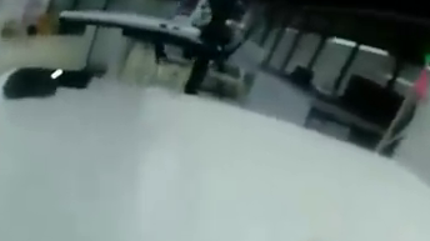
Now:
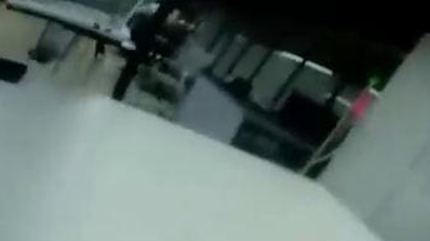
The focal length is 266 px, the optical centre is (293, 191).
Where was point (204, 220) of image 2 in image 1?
[308, 198]
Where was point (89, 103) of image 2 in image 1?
[162, 98]
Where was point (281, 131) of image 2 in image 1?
[349, 116]
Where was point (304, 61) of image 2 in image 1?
[358, 46]
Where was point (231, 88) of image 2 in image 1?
[293, 78]
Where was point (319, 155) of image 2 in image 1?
[389, 136]
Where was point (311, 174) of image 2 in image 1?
[386, 153]
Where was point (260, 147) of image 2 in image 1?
[332, 132]
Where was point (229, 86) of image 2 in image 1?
[291, 77]
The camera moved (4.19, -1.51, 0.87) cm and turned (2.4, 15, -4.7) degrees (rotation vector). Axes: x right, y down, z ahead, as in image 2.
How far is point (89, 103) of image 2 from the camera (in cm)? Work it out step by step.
Same point in image 1: (162, 98)
Lens distortion: too large to triangulate
Estimated depth ≈ 35.0 cm
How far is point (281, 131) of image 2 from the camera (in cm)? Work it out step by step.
Same point in image 1: (349, 116)
Lens distortion: small
Without the rotation = (349, 116) rotated by (-2.4, -15, 4.7) degrees = (284, 131)
Disparity in x = 284 - 281 = 3 px, too small to triangulate
Estimated depth ≈ 229.0 cm
